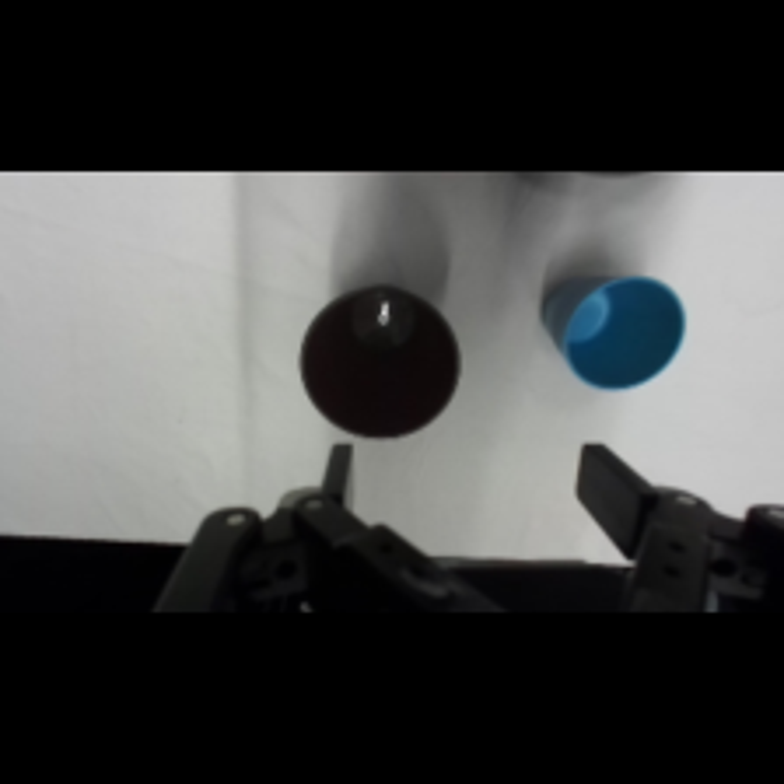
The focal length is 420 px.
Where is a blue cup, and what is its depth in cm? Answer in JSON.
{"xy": [614, 334], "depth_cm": 34.8}
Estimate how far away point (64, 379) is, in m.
0.392
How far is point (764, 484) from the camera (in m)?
0.420
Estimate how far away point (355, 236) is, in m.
0.341
